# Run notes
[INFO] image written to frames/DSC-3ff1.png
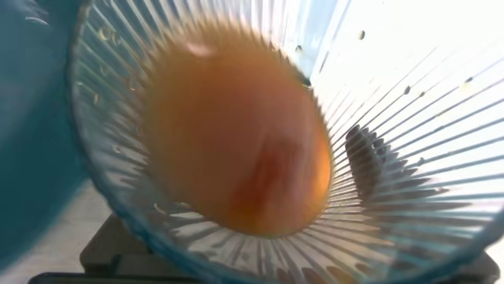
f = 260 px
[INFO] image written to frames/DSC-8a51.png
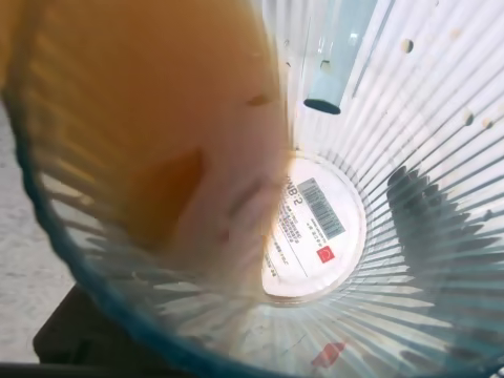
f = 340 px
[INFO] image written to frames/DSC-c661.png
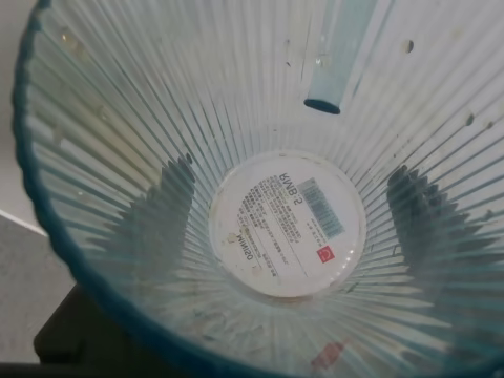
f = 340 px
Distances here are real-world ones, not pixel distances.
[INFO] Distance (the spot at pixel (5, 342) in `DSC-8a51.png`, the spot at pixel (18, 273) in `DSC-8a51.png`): 0.05 m
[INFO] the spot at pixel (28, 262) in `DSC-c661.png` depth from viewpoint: 0.34 m
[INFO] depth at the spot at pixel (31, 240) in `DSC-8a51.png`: 0.28 m
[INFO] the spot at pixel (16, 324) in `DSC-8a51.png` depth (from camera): 0.27 m
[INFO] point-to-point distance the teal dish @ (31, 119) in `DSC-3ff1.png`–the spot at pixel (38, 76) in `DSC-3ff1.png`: 0.03 m
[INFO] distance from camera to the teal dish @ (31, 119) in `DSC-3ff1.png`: 0.17 m
